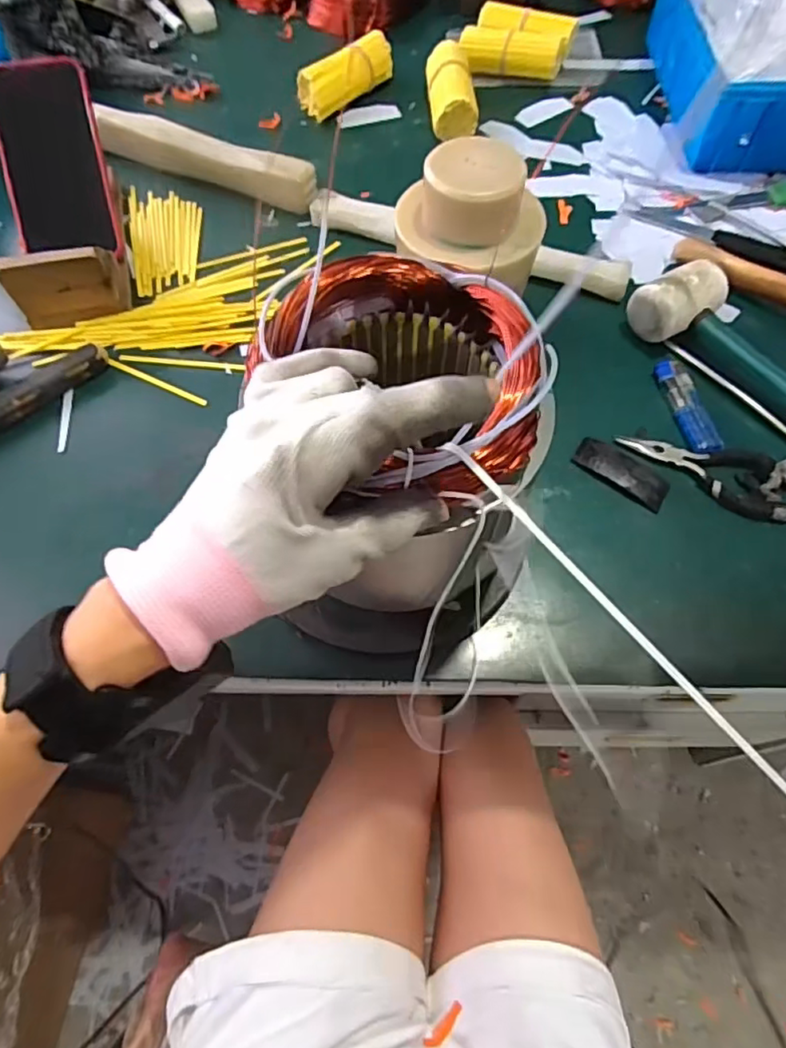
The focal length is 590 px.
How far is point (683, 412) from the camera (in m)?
0.459
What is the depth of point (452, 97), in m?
0.618
